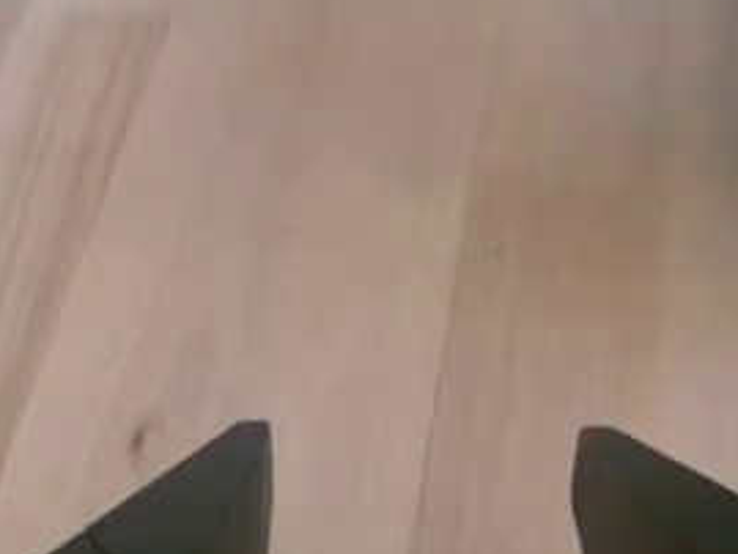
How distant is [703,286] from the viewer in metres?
0.208

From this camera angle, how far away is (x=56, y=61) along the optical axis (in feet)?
0.844

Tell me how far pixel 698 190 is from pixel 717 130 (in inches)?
0.76

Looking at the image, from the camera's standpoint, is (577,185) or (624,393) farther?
(577,185)

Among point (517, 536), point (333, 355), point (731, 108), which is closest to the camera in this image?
point (517, 536)

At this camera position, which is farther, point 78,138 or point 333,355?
point 78,138

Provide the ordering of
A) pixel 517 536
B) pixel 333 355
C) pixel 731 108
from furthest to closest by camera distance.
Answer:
pixel 731 108, pixel 333 355, pixel 517 536

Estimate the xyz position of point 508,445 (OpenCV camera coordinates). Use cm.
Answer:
(3.0, 3.6, 19.2)

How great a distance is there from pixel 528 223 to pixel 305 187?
0.056 m

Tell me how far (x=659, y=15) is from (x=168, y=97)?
13.5 centimetres

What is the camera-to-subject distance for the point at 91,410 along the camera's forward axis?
0.202 metres

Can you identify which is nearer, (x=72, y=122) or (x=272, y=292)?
(x=272, y=292)

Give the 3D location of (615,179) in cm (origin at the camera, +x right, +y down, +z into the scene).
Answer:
(6.1, -2.4, 22.4)

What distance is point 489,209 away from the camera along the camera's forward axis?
8.73 inches

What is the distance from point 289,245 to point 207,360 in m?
0.035

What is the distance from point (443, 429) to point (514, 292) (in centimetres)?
3.8

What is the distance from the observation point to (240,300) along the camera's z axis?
0.214 metres

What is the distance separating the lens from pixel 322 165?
0.232m

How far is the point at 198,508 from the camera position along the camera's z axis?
0.261 feet

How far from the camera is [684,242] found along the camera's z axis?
214mm

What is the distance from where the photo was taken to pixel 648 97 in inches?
9.29

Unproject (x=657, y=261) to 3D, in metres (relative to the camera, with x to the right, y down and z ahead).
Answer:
(0.067, -0.003, 0.212)

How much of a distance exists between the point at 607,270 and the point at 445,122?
5.8cm
